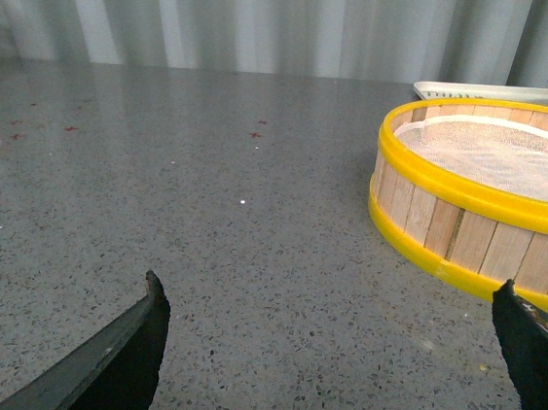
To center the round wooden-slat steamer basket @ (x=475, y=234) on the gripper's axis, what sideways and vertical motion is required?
right 0.095 meters and down 0.047 meters
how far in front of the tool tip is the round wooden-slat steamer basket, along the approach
around 0.109 meters
